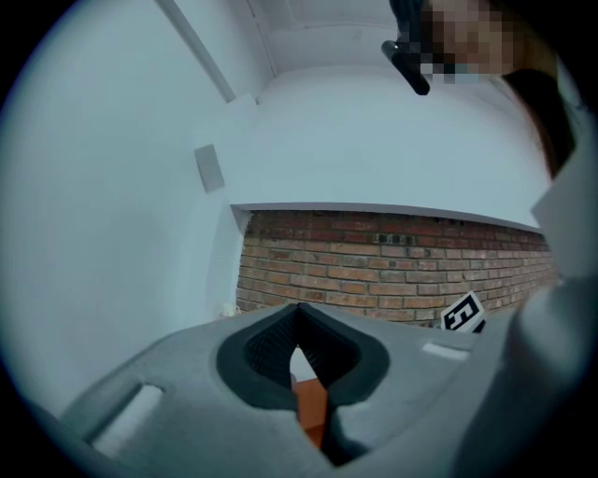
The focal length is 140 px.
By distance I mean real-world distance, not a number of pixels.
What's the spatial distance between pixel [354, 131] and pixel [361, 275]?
28.9 inches
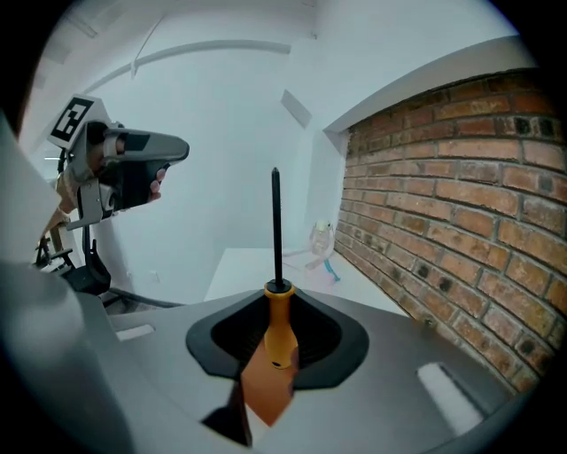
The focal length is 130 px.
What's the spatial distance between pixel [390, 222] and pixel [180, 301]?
56.7 inches
